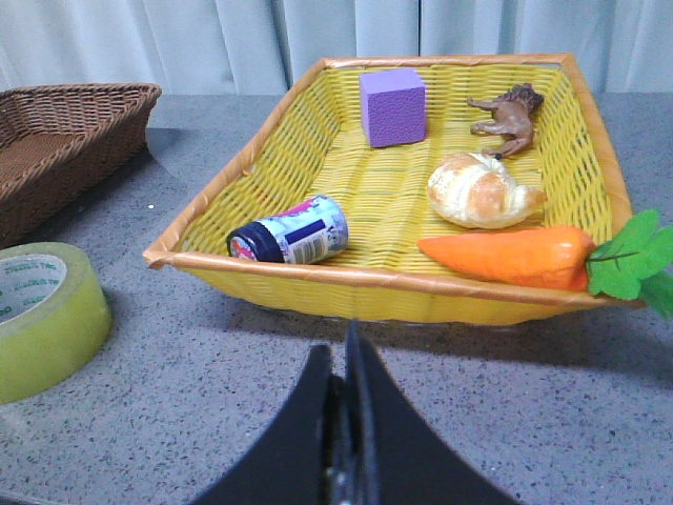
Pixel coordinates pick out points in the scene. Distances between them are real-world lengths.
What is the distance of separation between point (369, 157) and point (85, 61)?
57.2 centimetres

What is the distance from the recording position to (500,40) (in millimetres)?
689

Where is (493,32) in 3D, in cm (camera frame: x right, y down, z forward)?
(20.9, -27.1, 67.9)

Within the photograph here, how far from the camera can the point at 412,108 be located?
536 mm

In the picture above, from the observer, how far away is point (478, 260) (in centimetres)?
34.0

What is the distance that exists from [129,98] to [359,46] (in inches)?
12.31

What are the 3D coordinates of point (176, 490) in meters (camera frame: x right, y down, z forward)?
(-0.080, 0.128, 0.267)

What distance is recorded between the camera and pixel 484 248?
339 mm

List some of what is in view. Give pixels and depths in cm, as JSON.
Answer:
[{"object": "yellow basket", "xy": [317, 275], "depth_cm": 29.8}, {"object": "croissant", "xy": [477, 190], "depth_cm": 40.0}, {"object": "small can", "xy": [290, 231], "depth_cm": 36.3}, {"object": "carrot", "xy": [506, 258], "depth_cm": 31.7}]

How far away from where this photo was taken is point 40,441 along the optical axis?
301 mm

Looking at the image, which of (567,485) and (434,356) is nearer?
(567,485)

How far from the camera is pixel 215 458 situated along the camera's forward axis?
281 millimetres

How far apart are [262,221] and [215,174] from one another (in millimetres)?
237

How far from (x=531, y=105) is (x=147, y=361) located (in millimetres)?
441

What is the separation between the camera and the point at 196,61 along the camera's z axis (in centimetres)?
79.8

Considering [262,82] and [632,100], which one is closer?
[632,100]

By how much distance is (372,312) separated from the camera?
0.335 meters

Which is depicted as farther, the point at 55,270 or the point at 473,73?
the point at 473,73
